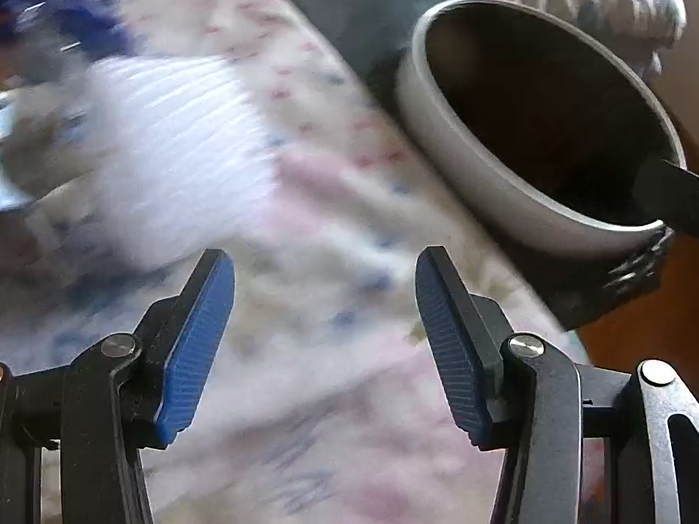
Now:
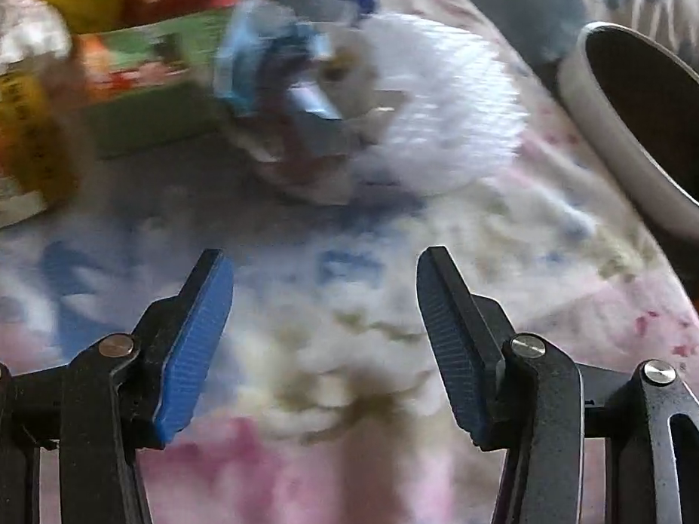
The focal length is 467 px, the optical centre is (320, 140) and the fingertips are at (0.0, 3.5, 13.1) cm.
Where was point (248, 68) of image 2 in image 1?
out of view
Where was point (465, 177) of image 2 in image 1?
[207, 236]
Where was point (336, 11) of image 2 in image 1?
[60, 66]
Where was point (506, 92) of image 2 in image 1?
[241, 131]
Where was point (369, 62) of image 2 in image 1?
[70, 125]
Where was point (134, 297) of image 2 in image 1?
out of view
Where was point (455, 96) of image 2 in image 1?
[152, 153]
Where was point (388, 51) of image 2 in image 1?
[87, 110]
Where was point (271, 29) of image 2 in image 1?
out of view
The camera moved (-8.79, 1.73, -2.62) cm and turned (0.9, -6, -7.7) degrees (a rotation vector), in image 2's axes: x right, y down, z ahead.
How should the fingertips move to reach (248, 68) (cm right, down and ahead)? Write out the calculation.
Match in image 1: out of view, so can't triangulate
Depth by eye ~ 15.1 cm
Right of the camera = (x - centre x) * depth / focal length = (248 - 320) * 15.1 / 467 = -2.3 cm
Down from the camera = (y - centre y) * depth / focal length = (68 - 140) * 15.1 / 467 = -2.3 cm
From the fingertips = (right, down, depth) - fingertips = (-2.3, -2.3, 15.1) - (0.0, 3.5, 13.1) = (-2.3, -5.8, 2.0) cm
Would the fingertips close on that exact spot? no
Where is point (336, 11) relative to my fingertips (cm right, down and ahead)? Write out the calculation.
Match in image 1: (60, 66)
Lens distortion: too large to triangulate
Depth by eye ~ 20.4 cm
Right of the camera ~ 0.7 cm
Down from the camera ~ -5.8 cm
From the fingertips = (right, down, depth) - fingertips = (0.7, -5.8, 20.4) - (0.0, 3.5, 13.1) = (0.7, -9.3, 7.3) cm
Would the fingertips close on that exact spot? no
